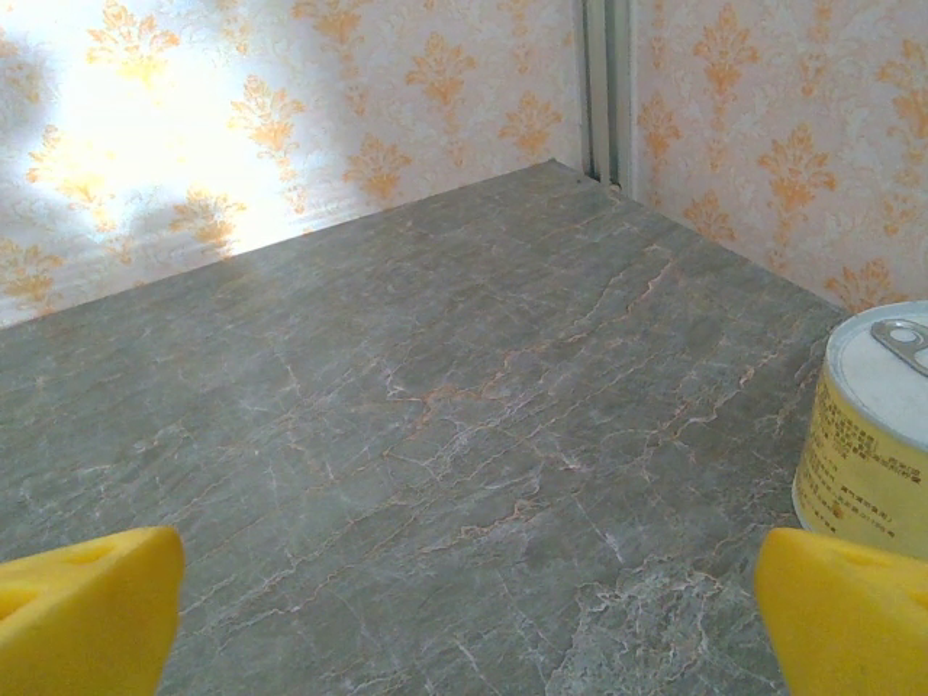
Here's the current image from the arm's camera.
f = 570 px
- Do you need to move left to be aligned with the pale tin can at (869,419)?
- no
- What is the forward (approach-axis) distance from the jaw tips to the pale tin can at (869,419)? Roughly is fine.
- approx. 6 cm
